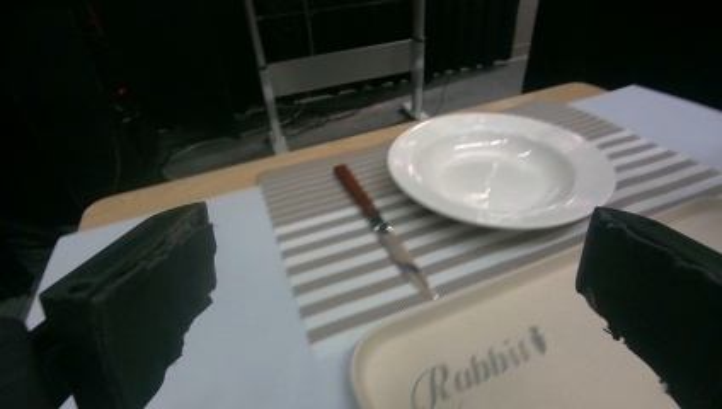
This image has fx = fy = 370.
Depth to the spot at <491, 341>, please. I need it in feet.
The spot at <491, 341> lies at roughly 0.8 ft from the camera.
Camera distance of the spot at <428, 101>, in feet?
From where the picture was taken, the spot at <428, 101> is about 7.1 ft away.
Could you estimate how far the spot at <670, 169> is from the camera, in feet?
Looking through the camera, the spot at <670, 169> is about 1.3 ft away.
Which is closer to where the photo was taken from, the spot at <504, 80> or the spot at <331, 58>?
Of the spot at <504, 80> and the spot at <331, 58>, the shallower in depth is the spot at <331, 58>.
